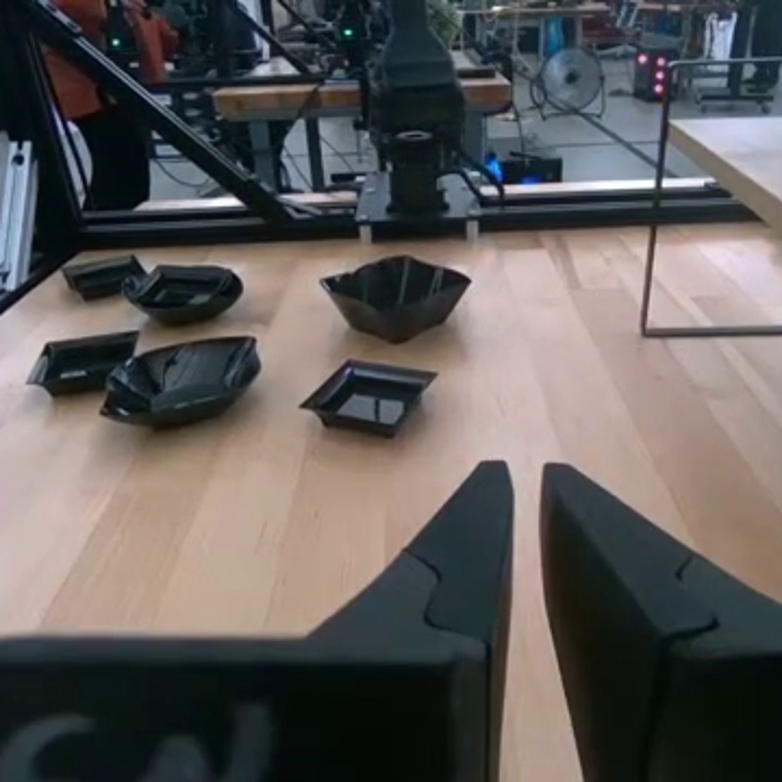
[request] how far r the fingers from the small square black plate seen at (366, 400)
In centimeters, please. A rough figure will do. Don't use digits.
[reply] Thirty-four centimetres.
